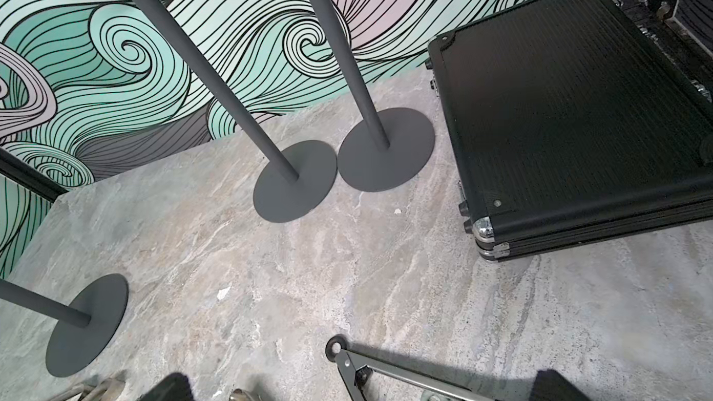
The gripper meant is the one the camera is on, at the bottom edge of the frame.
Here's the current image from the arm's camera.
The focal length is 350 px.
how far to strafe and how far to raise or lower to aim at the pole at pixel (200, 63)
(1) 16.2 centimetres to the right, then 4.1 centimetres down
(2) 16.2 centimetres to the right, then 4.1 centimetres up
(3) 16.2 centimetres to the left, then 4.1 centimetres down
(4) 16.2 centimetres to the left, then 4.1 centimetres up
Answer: (4)
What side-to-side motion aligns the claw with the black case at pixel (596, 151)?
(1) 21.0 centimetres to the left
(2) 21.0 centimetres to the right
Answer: (2)
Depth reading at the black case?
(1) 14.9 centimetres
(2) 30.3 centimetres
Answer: (2)
